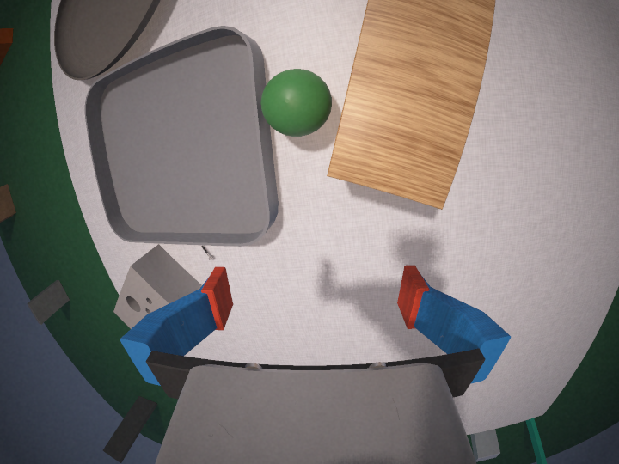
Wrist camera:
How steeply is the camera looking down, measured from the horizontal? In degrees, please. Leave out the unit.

63

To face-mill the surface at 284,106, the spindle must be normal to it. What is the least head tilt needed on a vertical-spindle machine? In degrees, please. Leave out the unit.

9

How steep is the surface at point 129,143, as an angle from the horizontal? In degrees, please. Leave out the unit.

0

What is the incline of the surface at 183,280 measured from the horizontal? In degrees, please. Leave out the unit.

90

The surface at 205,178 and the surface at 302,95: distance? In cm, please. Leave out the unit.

14.9

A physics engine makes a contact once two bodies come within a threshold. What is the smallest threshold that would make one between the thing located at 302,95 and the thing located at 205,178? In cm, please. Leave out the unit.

0.6

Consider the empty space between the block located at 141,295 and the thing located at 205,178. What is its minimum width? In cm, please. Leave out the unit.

1.6

